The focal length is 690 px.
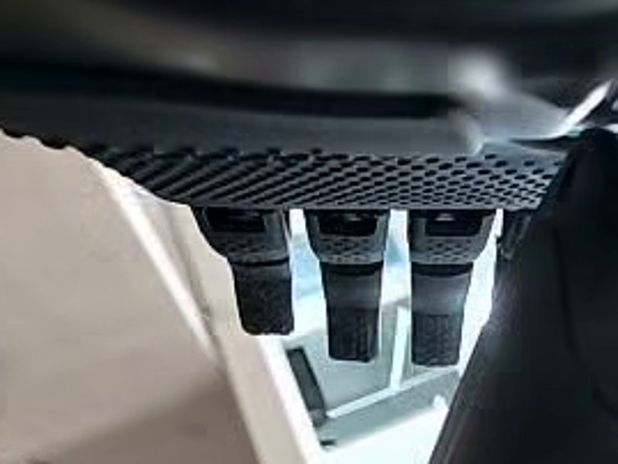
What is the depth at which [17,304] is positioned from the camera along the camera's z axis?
199 millimetres

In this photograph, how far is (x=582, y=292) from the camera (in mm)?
55

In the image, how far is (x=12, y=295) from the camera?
19.6 cm

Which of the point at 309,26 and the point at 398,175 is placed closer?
the point at 309,26

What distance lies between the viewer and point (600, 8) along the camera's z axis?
0.044 meters

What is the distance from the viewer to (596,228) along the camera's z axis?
0.179 feet

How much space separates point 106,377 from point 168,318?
0.110 feet

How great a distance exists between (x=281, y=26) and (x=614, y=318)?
0.033m

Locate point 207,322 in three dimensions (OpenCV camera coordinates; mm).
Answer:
(-36, 33, 254)

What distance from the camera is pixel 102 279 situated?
0.203 metres

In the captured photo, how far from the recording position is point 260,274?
160mm

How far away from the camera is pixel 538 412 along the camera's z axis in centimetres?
5.7

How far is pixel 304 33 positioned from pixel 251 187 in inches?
1.75

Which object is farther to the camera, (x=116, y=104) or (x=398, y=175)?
(x=398, y=175)

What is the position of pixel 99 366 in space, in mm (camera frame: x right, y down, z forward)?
(-67, 44, 232)

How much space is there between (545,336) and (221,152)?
34 millimetres

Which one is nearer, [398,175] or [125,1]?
[125,1]

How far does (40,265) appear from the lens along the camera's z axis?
0.191 m

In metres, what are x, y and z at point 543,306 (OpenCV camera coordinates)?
(0.020, 0.006, 0.058)

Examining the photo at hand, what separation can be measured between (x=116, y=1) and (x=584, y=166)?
1.47 inches

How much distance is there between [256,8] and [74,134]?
0.023 m
